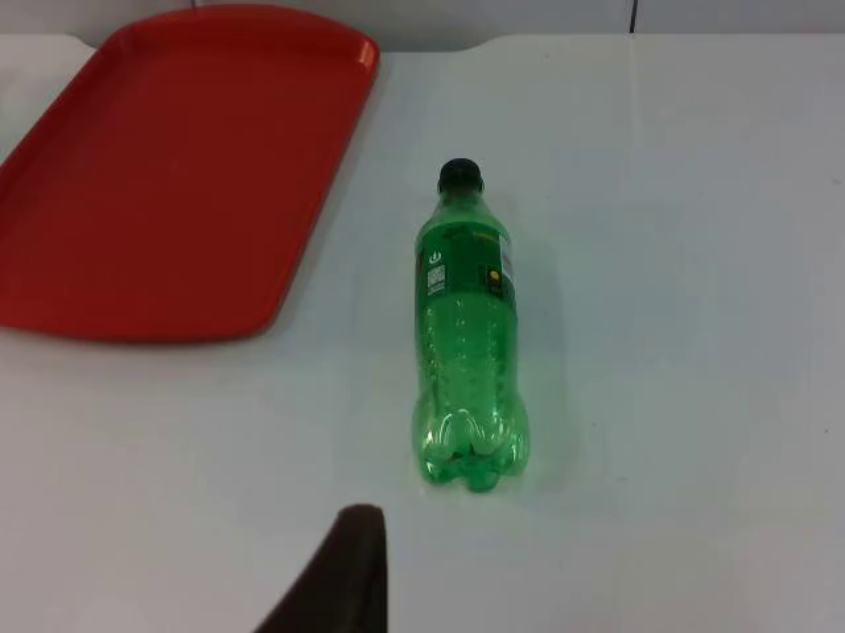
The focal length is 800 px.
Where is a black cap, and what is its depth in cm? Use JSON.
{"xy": [458, 174], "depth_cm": 54.7}
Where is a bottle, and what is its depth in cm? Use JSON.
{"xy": [470, 421], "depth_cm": 41.8}
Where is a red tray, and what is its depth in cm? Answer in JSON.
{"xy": [163, 191], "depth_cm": 61.5}
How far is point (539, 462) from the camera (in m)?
0.445
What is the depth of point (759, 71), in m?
0.667
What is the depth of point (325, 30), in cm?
71.1
